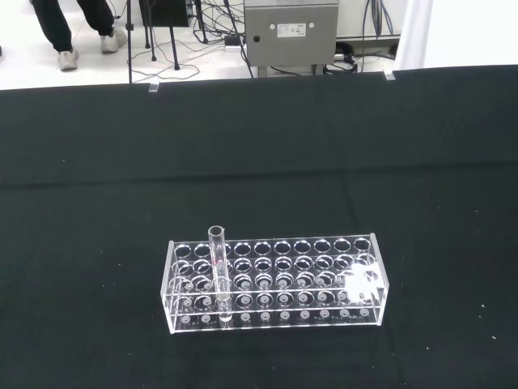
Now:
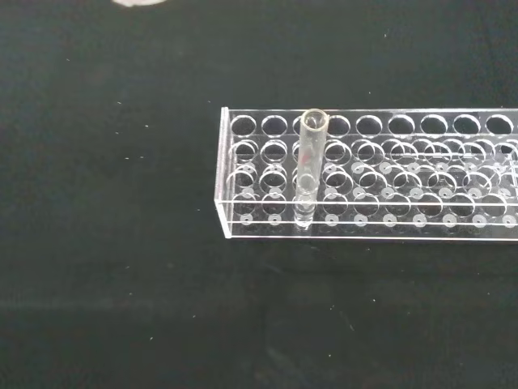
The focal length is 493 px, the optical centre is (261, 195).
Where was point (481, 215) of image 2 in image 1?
[343, 305]
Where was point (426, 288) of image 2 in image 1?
[311, 357]
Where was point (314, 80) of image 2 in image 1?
[236, 231]
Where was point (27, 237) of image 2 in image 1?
[25, 343]
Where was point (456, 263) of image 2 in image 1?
[331, 339]
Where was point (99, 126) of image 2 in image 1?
[84, 267]
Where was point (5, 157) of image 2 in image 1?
[13, 292]
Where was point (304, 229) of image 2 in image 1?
[226, 324]
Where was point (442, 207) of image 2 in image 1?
[318, 301]
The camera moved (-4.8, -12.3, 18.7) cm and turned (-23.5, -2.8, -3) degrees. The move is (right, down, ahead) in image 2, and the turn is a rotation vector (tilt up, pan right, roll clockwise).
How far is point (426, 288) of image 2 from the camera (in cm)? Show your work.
Same point in image 1: (311, 357)
Lens distortion: small
Without the rotation = (311, 357) rotated by (23.5, 2.8, 3) degrees = (330, 152)
Parallax in y = 152 - 288 = -136 px
Pixels from centre = 152 - 195 = -43 px
Depth = (focal length * move down - pixels from centre * move ahead) / parallax = (493 * (-12.3) - (-43) * 18.7) / (-136) = (-6063.9 - (-804.1)) / (-136) = -5259.8 / (-136) = 38.7 cm
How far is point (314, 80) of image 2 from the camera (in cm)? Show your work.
Same point in image 1: (236, 231)
Lens distortion: small
Without the rotation = (236, 231) rotated by (23.5, 2.8, 3) degrees = (263, 21)
Parallax in y = 21 - 80 = -59 px
Pixels from centre = 21 - 195 = -174 px
Depth = (focal length * move down - pixels from centre * move ahead) / parallax = (493 * (-12.3) - (-174) * 18.7) / (-59) = (-6063.9 - (-3253.8)) / (-59) = -2810.1 / (-59) = 47.6 cm
